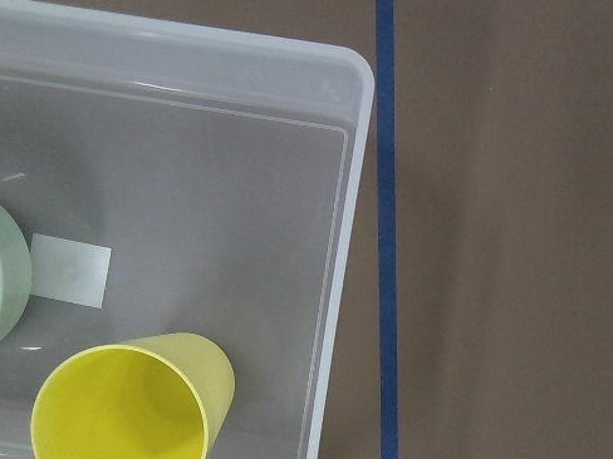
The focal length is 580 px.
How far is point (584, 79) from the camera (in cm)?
32.3
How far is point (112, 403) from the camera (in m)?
0.307
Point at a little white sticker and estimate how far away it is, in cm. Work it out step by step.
Position in the image: (70, 270)
Edges: (33, 264), (106, 278)
Apparent size = sqrt((106 - 33)^2 + (278 - 264)^2) = 74 px
Real size: about 4.2 cm
Depth = focal length * real size / apparent size = 580 * 4.2 / 74 = 32.9 cm
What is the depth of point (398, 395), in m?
0.333
